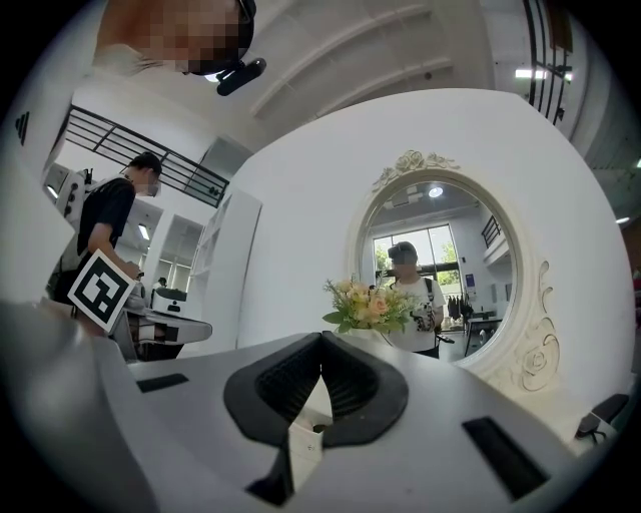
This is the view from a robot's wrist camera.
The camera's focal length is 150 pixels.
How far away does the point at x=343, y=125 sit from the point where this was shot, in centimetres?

Around 86.2 cm.

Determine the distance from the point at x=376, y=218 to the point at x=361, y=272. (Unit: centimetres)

They're about 19.9 cm apart.

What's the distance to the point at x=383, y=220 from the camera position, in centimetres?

About 50.0 cm.

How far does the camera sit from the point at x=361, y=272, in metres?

Somewhere near 0.477 m.

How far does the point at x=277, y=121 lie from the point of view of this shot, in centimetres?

Approximately 362.6 cm.

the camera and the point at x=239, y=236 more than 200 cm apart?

nope

